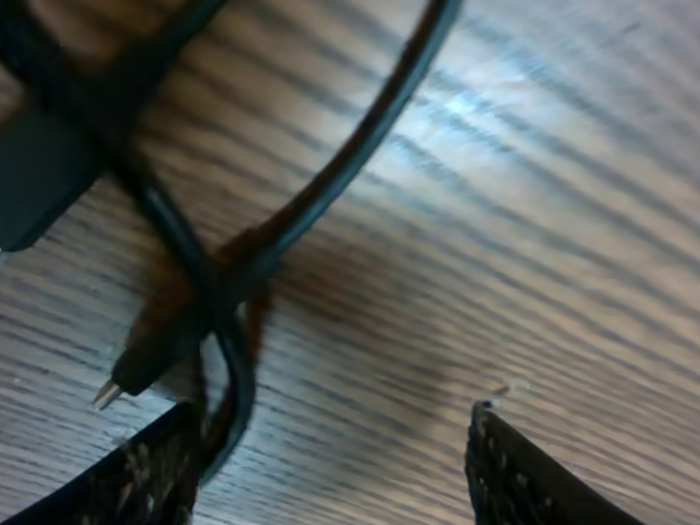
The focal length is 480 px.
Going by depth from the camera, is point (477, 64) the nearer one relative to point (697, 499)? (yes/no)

yes

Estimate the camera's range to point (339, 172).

8.4 cm

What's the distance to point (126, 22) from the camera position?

7.1 cm

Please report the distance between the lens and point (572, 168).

9.0 cm

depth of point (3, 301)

8.5 cm

